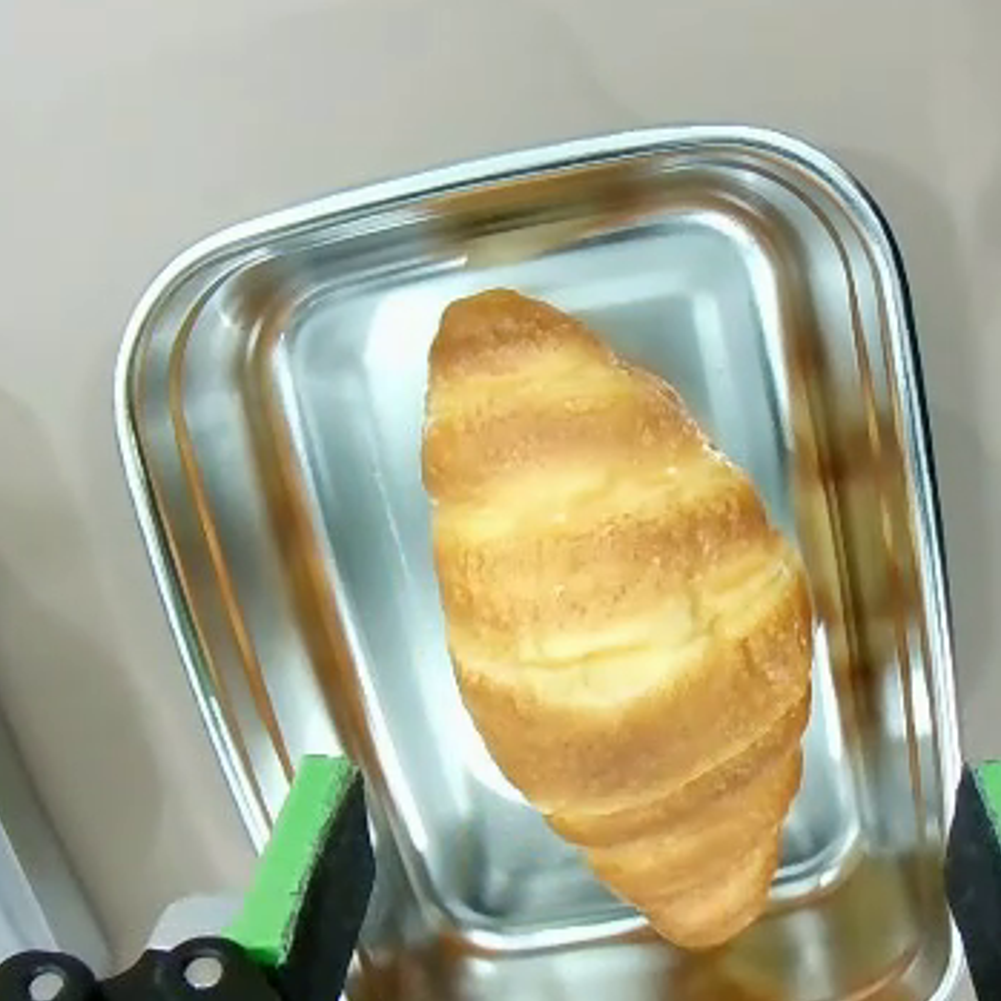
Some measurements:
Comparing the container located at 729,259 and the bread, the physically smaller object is the bread.
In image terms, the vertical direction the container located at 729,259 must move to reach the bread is down.
